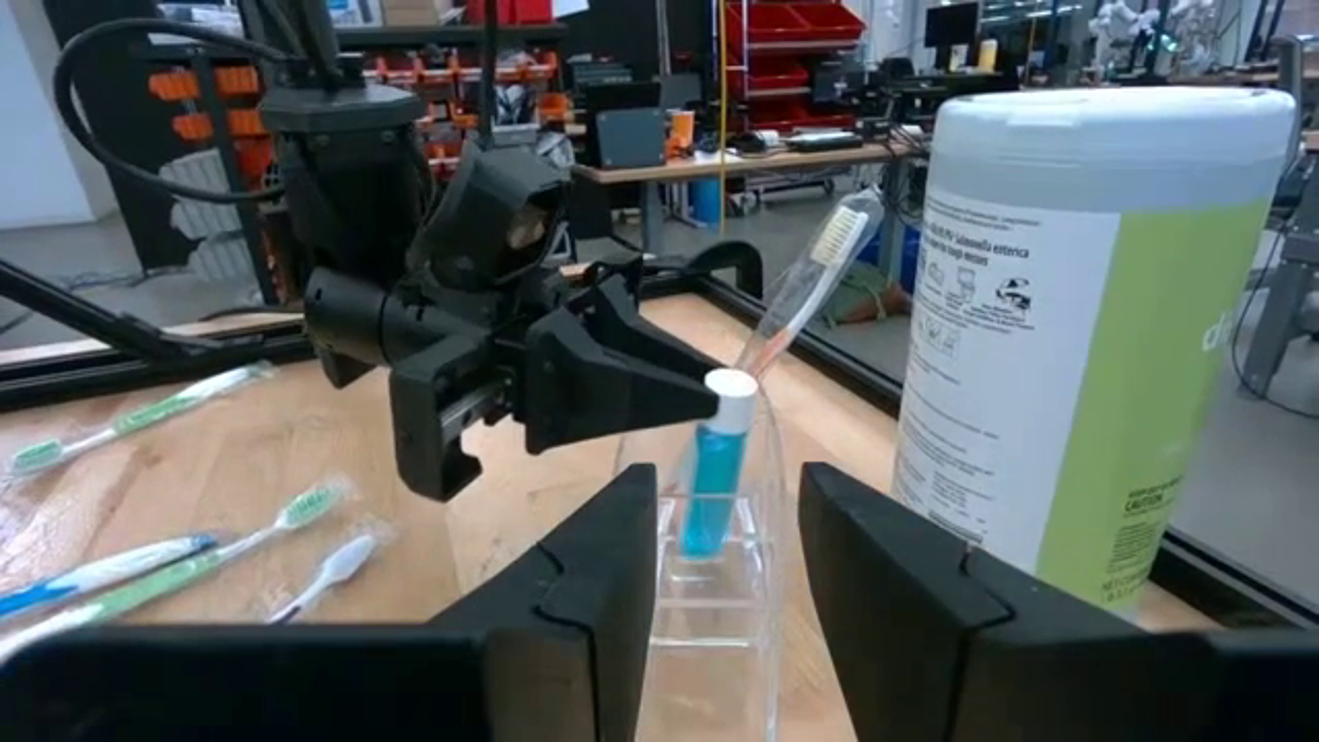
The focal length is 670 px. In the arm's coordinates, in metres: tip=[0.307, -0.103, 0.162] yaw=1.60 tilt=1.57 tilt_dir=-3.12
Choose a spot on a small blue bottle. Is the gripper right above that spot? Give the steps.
Small blue bottle: pixel (718, 473)
Spot straight below the gripper: below the image
Gap right in the image ≈ 0.009 m
Gap up in the image ≈ 0.160 m
Image right, in the arm's axes = (cos(yaw), sin(yaw)) = (cos(1.60), sin(1.60)) = (-0.029, 1.000)
Image up, in the arm's axes = (-sin(yaw), cos(yaw)) = (-1.000, -0.029)
Move = gap right · image right + gap up · image up = 0.009 · (-0.029, 1.000) + 0.160 · (-1.000, -0.029) = (-0.160, 0.004) m
Goal = tip + move = (0.307, -0.103) + (-0.160, 0.004) = (0.147, -0.099) m
Length of the move = √((-0.160)² + 0.004²) = 0.160 m
Lined up (within 0.02 m)? 0.160 ≥ 0.02, so no
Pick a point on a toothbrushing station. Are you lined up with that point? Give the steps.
Toothbrushing station: pixel (709, 617)
Spot straight below the gripper: below the image
Gap right in the image ≈ 0.002 m
Gap up in the image ≈ 0.146 m
Image right, in the arm's axes = (cos(yaw), sin(yaw)) = (cos(1.60), sin(1.60)) = (-0.029, 1.000)
Image up, in the arm's axes = (-sin(yaw), cos(yaw)) = (-1.000, -0.029)
Move = gap right · image right + gap up · image up = 0.002 · (-0.029, 1.000) + 0.146 · (-1.000, -0.029) = (-0.146, -0.002) m
Goal = tip + move = (0.307, -0.103) + (-0.146, -0.002) = (0.161, -0.105) m
Length of the move = √((-0.146)² + (-0.002)²) = 0.146 m
Lined up (within 0.02 m)? 0.146 ≥ 0.02, so no
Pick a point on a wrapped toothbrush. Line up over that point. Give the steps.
Wrapped toothbrush: pixel (810, 279)
Spot straight below the gripper: below the image
Gap right in the image ≈ 0.063 m
Gap up in the image ≈ 0.229 m
Image right, in the arm's axes = (cos(yaw), sin(yaw)) = (cos(1.60), sin(1.60)) = (-0.029, 1.000)
Image up, in the arm's axes = (-sin(yaw), cos(yaw)) = (-1.000, -0.029)
Move = gap right · image right + gap up · image up = 0.063 · (-0.029, 1.000) + 0.229 · (-1.000, -0.029) = (-0.231, 0.056) m
Goal = tip + move = (0.307, -0.103) + (-0.231, 0.056) = (0.076, -0.047) m
Length of the move = √((-0.231)² + 0.056²) = 0.238 m
Lined up before moving (within 0.02 m)? 0.238 ≥ 0.02, so no
